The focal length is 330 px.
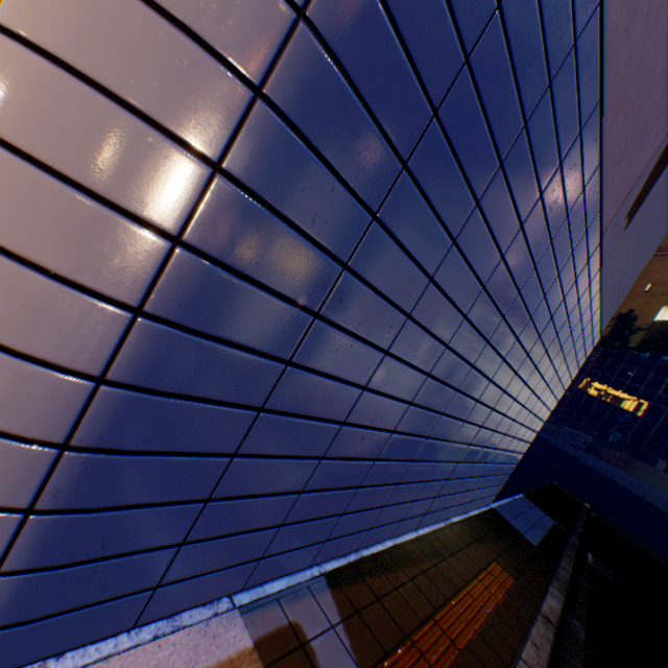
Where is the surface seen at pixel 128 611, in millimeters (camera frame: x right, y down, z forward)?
(-1051, 1420, 1711)

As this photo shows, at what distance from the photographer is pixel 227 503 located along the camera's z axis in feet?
6.02

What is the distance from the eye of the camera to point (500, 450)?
5.83 metres

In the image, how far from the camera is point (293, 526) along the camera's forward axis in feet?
7.90

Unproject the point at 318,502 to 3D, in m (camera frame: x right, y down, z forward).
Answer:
(-0.11, 1.26, 2.49)

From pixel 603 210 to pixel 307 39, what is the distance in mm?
4230

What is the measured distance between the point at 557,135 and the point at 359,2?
6.51ft

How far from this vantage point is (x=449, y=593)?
369cm

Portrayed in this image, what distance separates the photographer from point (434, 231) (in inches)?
77.5

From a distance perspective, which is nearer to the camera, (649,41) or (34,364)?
(34,364)

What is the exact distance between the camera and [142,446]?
1354mm

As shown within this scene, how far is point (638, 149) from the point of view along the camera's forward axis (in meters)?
3.70

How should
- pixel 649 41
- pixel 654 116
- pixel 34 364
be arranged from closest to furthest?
pixel 34 364 < pixel 649 41 < pixel 654 116

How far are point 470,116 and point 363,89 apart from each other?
2.51 ft

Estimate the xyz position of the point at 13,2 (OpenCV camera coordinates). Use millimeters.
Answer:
(-912, -942, 949)

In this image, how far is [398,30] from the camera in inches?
50.6

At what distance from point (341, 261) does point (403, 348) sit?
3.09ft

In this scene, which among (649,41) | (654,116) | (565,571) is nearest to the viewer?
(649,41)

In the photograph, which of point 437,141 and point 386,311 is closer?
point 437,141

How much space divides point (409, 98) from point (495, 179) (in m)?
0.98

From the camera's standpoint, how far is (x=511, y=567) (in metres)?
5.20

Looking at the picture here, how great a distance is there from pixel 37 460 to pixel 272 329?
37.5 inches
